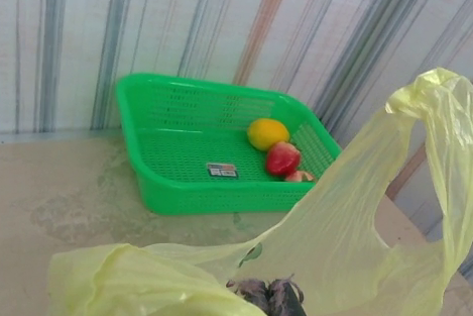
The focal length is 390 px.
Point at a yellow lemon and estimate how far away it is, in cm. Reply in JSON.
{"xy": [265, 131], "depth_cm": 75.2}
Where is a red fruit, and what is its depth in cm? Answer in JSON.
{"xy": [283, 156], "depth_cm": 72.1}
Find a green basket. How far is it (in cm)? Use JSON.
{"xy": [185, 125], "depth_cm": 72.7}
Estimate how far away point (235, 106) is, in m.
0.755
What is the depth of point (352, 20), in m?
0.850
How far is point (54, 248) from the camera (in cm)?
46.7
